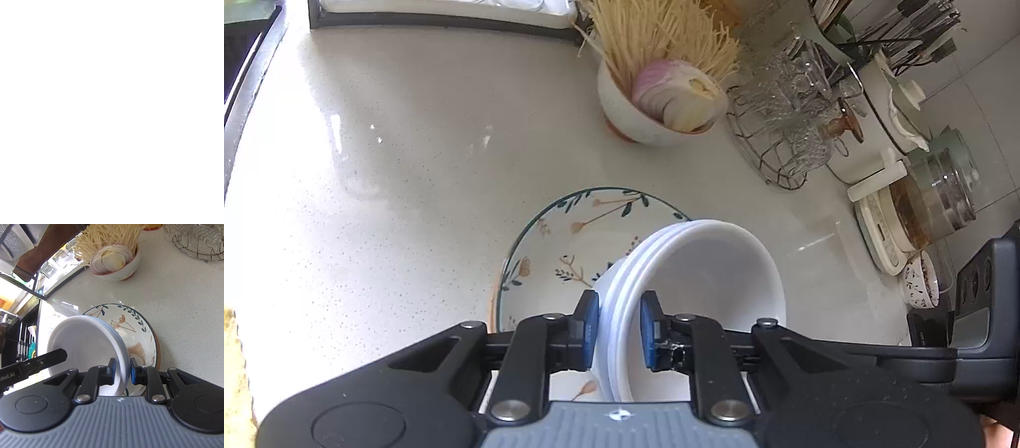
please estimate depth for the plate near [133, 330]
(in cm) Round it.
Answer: That's 21 centimetres.
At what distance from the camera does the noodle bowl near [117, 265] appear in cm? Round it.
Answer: Looks like 21 centimetres.
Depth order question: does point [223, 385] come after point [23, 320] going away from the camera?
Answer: no
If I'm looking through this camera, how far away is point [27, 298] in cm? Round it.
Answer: Point [27, 298] sits about 59 centimetres away.
